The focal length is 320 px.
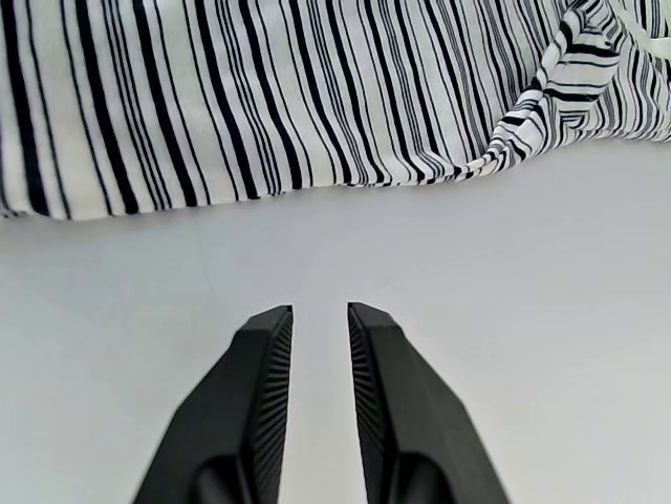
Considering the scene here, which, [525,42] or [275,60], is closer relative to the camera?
[275,60]

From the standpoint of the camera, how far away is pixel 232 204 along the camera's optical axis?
133 mm

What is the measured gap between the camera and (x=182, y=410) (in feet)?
0.201

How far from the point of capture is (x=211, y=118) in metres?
0.124

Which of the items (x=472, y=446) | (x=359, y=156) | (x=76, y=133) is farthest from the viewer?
(x=359, y=156)

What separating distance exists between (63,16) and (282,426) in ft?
0.492

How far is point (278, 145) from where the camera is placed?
0.437 ft

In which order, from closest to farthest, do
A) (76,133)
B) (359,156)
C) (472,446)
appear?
(472,446), (76,133), (359,156)

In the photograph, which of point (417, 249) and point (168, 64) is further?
point (417, 249)

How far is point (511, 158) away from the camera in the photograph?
0.179m

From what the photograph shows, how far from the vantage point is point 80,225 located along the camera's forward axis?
0.112 meters

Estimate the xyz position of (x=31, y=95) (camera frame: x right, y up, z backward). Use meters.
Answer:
(-0.098, 0.059, -0.102)

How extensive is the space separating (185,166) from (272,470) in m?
0.108

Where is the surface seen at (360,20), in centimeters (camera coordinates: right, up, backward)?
(1.3, 12.1, -15.1)

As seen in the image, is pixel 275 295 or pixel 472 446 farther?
pixel 275 295

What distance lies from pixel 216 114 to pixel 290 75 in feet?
0.127

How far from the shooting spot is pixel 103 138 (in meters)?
0.111

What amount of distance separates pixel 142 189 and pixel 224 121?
4.1cm

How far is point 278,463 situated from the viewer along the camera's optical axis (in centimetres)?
7.2

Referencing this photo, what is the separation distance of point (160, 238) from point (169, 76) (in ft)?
0.198

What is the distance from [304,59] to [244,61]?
0.027 m

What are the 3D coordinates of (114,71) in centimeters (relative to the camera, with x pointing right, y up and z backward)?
(-7.7, 7.2, -11.2)

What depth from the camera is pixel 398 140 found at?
0.520 ft
